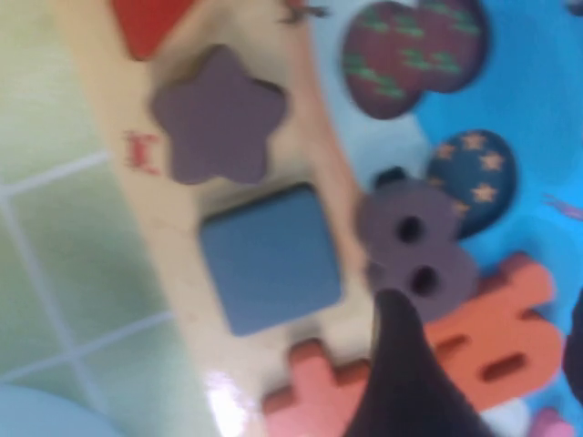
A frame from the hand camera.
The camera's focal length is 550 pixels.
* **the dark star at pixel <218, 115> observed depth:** 13.4 cm.
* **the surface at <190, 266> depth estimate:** 14.9 cm.
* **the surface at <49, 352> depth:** 15.0 cm.
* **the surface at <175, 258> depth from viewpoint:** 14.8 cm.
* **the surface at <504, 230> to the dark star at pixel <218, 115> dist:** 8.6 cm.
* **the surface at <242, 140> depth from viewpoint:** 13.7 cm.
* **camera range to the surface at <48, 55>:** 13.4 cm.
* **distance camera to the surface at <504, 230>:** 15.6 cm.
